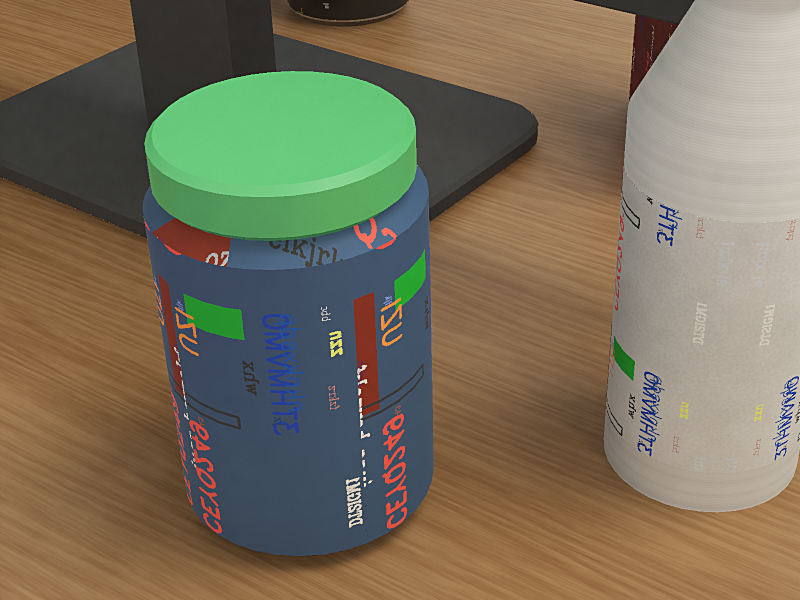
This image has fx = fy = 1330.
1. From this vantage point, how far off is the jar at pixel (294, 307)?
around 320 mm
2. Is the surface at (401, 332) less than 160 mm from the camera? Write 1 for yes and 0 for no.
0
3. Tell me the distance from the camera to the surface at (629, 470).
around 392 mm
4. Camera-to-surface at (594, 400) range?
around 429 mm
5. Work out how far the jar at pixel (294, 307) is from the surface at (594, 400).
around 143 mm
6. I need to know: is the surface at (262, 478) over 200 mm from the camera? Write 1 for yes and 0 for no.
1
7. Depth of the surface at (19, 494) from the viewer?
around 399 mm
